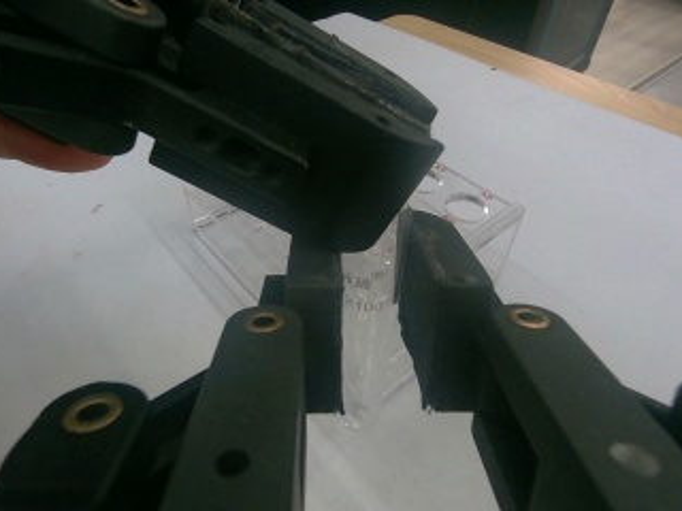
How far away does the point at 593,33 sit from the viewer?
5.547ft

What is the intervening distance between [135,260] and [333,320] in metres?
0.212

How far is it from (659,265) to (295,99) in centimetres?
25.8

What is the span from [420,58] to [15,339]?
40.1 centimetres

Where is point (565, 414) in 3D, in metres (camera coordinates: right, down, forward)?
(0.026, 0.019, 0.054)

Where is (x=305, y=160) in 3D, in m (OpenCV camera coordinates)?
(-0.007, -0.019, 0.095)

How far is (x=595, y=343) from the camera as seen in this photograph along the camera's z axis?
0.224 m

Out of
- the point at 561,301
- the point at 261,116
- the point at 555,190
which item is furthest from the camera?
the point at 555,190

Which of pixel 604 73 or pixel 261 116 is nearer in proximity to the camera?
pixel 261 116

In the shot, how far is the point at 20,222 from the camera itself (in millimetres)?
276

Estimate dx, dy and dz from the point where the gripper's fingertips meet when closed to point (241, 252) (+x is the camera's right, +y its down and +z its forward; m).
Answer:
(-0.064, -0.008, 0.150)

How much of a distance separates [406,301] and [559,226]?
22.6 cm

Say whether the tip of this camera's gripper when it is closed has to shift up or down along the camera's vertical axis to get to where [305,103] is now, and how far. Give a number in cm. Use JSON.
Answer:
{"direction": "up", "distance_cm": 3.6}

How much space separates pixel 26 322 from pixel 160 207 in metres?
0.099

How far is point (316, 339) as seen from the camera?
79mm

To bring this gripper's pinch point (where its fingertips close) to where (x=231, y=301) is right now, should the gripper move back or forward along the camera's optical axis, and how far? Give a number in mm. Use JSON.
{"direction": "forward", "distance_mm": 126}

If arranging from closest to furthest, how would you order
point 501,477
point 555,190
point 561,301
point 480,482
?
1. point 501,477
2. point 480,482
3. point 561,301
4. point 555,190

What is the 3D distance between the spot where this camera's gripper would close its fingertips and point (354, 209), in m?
0.021

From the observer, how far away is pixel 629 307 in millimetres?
241

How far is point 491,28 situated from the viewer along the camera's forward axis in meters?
1.323

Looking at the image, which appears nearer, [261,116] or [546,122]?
[261,116]

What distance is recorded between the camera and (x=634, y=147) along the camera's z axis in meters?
0.346

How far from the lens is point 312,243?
0.333 feet

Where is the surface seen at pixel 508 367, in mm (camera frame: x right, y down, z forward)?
(24, 16, 66)

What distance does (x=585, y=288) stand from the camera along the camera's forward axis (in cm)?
24.9
